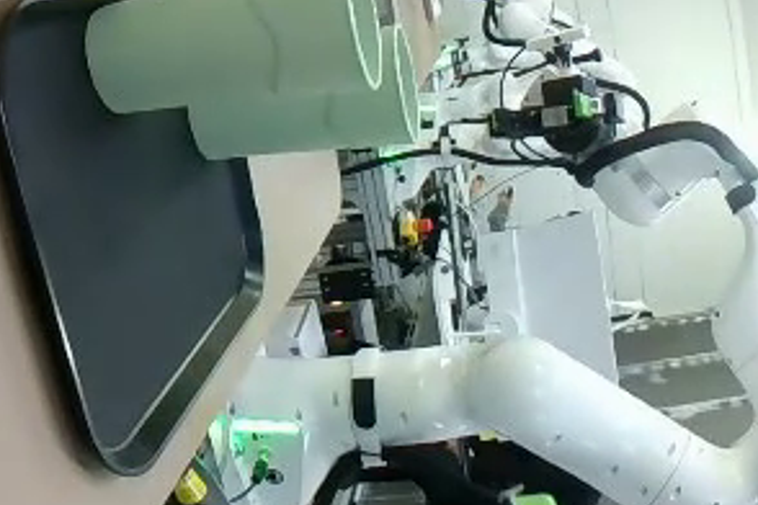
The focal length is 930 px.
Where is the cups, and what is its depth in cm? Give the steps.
Position in the image: (230, 42)
Edge pixels: (86, 39), (374, 12)
Span in pixels = √((374 - 86)² + (39 - 12)²) = 289 px
Actual span ≈ 16.7 cm
Distance = focal length × actual span / span in pixels = 930 × 16.7 / 289 = 53.7 cm
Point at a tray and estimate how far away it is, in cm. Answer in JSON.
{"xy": [130, 274], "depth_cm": 55.0}
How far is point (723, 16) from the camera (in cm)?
499.8
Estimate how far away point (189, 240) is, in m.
0.646
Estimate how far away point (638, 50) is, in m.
5.248
